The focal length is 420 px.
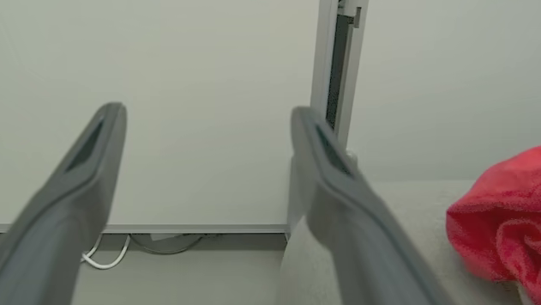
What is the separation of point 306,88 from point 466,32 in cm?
27.2

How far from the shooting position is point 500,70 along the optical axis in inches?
29.39

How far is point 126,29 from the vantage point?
2.077 feet

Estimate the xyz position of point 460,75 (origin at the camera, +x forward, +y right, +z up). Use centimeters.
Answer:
(74.3, 31.9, 13.2)

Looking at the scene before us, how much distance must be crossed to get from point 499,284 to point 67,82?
0.64 metres

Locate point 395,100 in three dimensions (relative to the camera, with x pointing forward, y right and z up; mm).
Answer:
(756, 214, 92)

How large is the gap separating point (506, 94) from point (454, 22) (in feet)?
0.56

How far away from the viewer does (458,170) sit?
2.746 feet

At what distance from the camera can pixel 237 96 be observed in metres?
0.71

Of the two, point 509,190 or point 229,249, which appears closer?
point 509,190

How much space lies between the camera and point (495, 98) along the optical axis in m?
0.77

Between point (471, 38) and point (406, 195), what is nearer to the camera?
point (406, 195)

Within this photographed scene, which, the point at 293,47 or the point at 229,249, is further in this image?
the point at 229,249

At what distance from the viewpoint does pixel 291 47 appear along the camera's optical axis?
686 millimetres

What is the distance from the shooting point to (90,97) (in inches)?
26.65

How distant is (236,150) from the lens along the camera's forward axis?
2.510 ft

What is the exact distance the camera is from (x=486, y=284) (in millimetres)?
352

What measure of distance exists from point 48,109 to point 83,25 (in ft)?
0.55

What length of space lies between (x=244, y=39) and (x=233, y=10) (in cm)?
5.0

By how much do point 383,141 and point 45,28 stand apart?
0.61 m

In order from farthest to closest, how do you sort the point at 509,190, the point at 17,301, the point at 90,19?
the point at 90,19, the point at 509,190, the point at 17,301

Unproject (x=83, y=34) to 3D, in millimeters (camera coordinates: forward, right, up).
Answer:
(627, -302, 187)

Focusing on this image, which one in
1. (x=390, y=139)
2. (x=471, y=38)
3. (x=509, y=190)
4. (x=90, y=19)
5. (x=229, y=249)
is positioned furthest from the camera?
(x=229, y=249)
